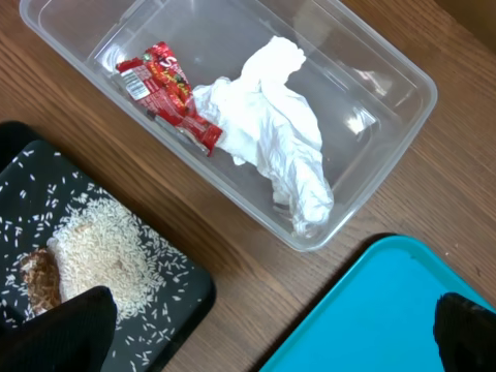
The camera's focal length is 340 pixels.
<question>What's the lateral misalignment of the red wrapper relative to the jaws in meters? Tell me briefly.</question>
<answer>Close to 0.130 meters left.</answer>
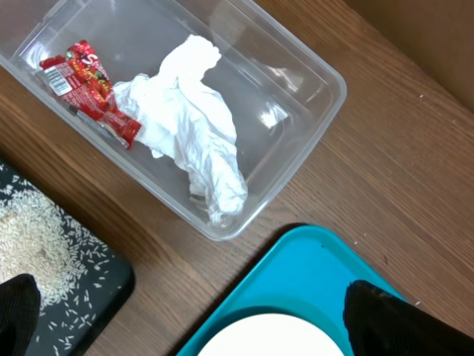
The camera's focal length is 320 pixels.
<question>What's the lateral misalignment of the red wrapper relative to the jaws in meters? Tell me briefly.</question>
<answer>Close to 0.129 meters left.</answer>
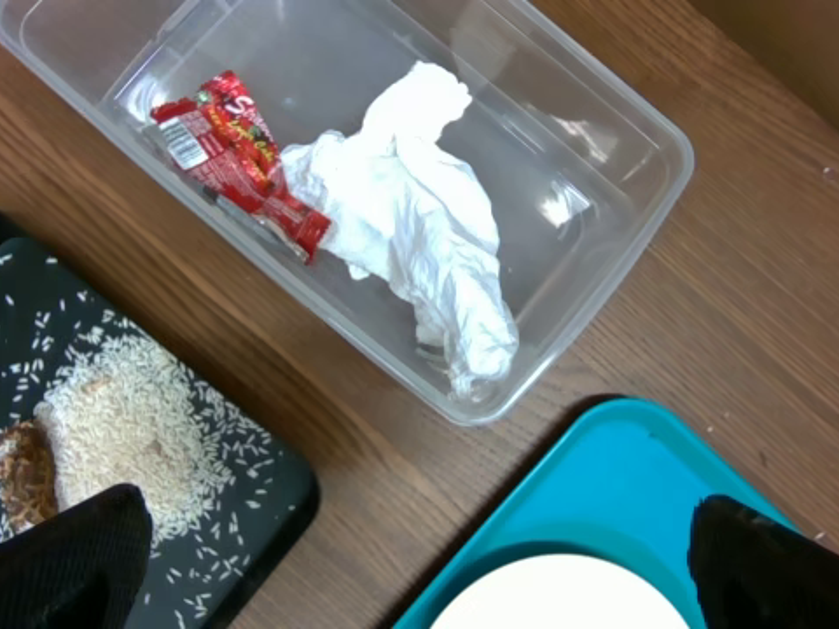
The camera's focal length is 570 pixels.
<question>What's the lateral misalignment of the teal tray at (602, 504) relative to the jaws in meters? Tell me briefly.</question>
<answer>Close to 0.117 meters right.</answer>
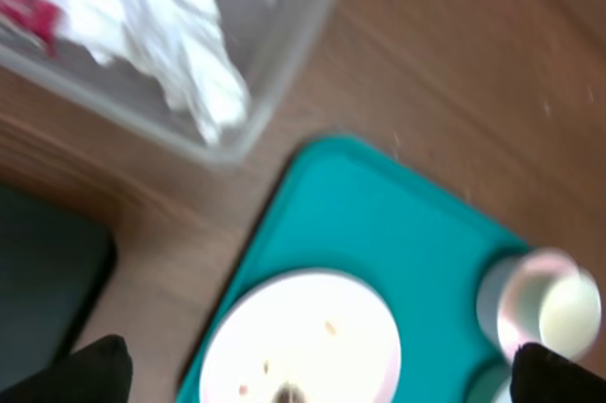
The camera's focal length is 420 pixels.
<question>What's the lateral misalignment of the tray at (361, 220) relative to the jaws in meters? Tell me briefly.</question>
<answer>Close to 0.035 meters right.</answer>
